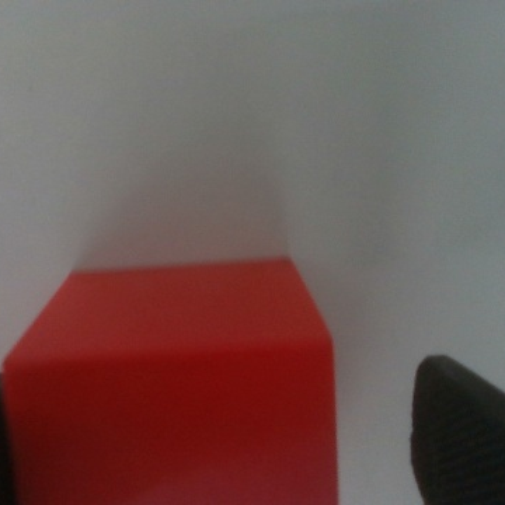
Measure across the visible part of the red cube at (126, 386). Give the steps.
Real span ≈ 5.3 cm
Endpoints: (3, 390), (332, 381)
Span in the image = √((332 - 3)² + (390 - 381)²) = 329 px
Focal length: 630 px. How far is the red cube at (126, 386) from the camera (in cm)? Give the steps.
Depth = focal length × real span / span in the image = 630 × 5.3 / 329 = 10.1 cm
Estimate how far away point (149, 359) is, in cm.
10.1
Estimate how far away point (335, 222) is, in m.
0.149
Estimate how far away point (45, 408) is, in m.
0.101
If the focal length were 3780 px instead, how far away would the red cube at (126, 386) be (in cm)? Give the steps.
Depth = focal length × real span / span in the image = 3780 × 5.3 / 329 = 60.9 cm
